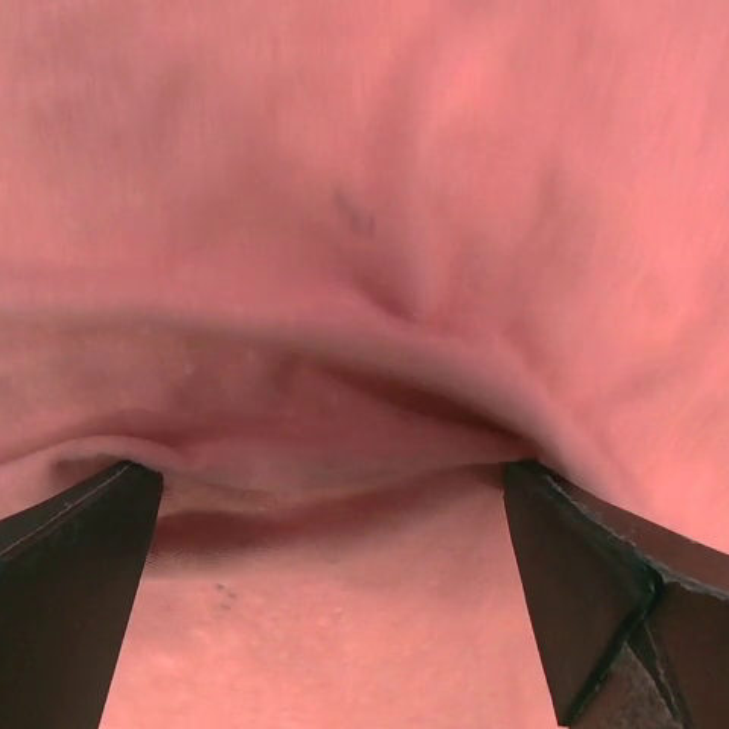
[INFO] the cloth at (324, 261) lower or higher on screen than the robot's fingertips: higher
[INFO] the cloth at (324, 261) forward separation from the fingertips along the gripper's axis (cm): 3.2
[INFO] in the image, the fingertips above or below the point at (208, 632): above
